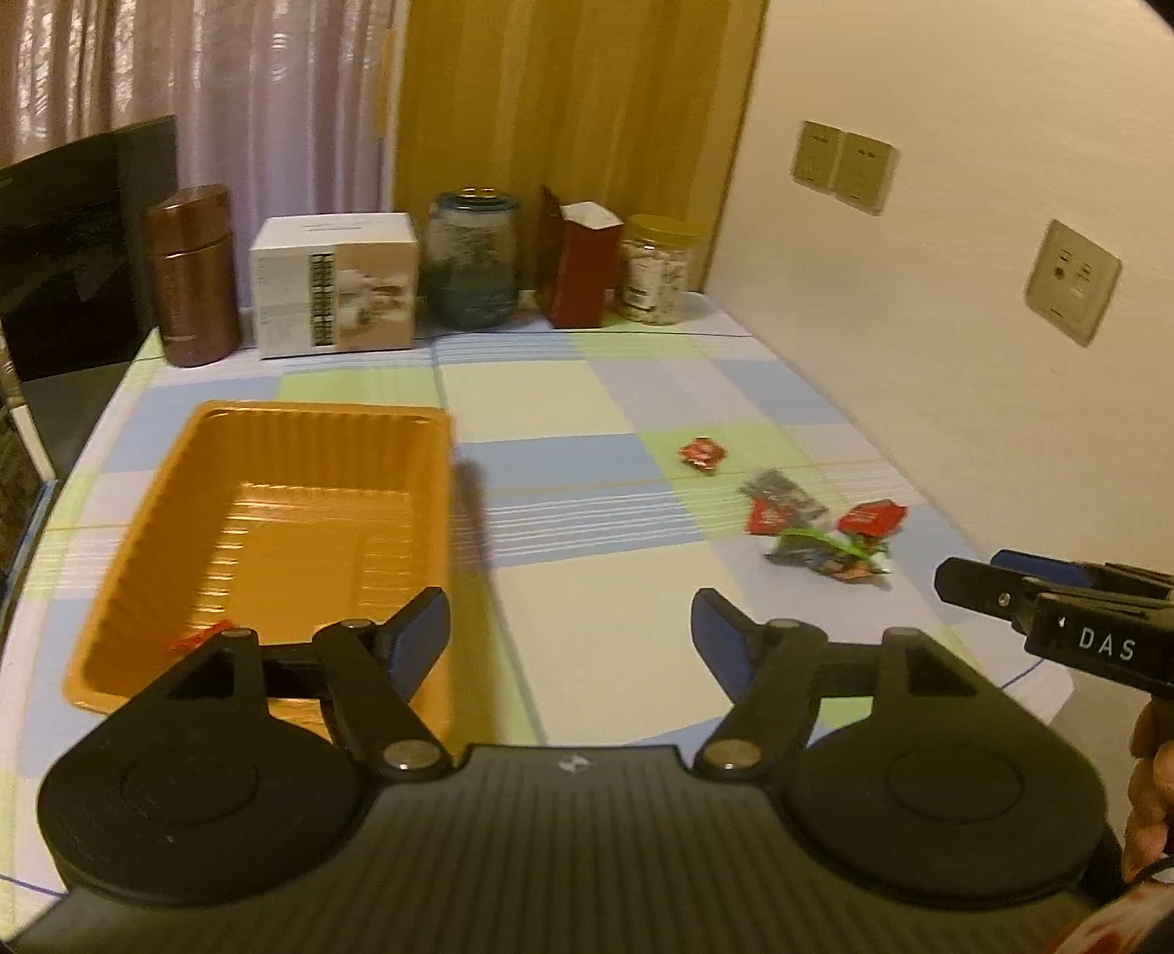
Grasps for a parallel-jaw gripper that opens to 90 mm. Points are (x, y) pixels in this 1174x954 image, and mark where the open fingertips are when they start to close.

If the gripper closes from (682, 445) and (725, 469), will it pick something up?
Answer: Yes

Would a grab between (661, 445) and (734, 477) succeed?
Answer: Yes

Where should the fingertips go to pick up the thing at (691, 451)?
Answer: [[680, 443], [724, 473]]

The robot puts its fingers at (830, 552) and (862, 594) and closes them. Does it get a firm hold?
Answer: Yes

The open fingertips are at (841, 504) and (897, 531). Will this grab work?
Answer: No

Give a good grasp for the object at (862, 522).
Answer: [[836, 534], [864, 595]]

